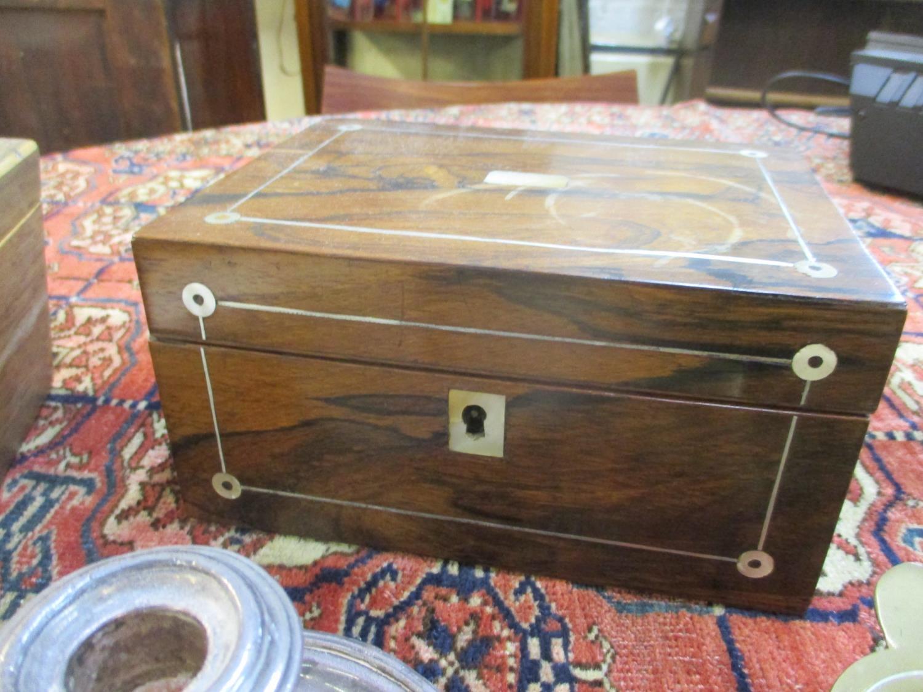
The box lid at (x=533, y=264) appears at a camera distance of 376 millimetres.
The distance between the lens and the rosewood jewellery box at (x=527, y=352) is 385 millimetres.
Looking through the camera, the point at (x=642, y=401) is about 385 millimetres away.
The camera is separated from the point at (x=302, y=479) by 432 millimetres.
The camera sees the point at (x=722, y=560) at a depth of 408 millimetres.
The camera is separated from the point at (x=642, y=369) by 380 millimetres.
